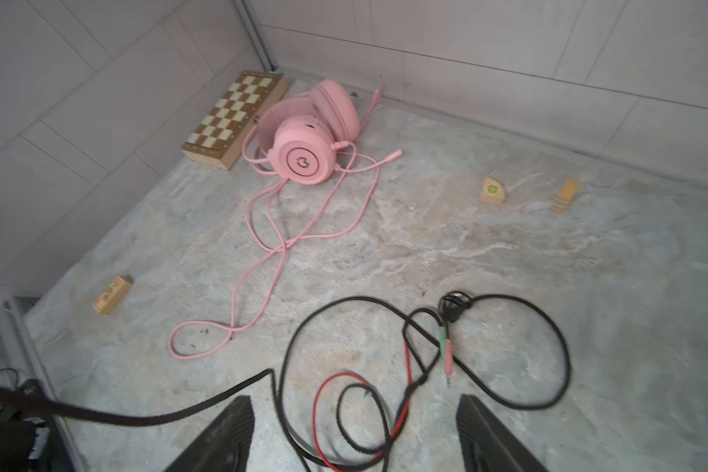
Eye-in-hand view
Input: Fingertips to the pink headphones at (303, 158): how far? Roughly is fine. Don't use digits.
Output: Thirty-nine centimetres
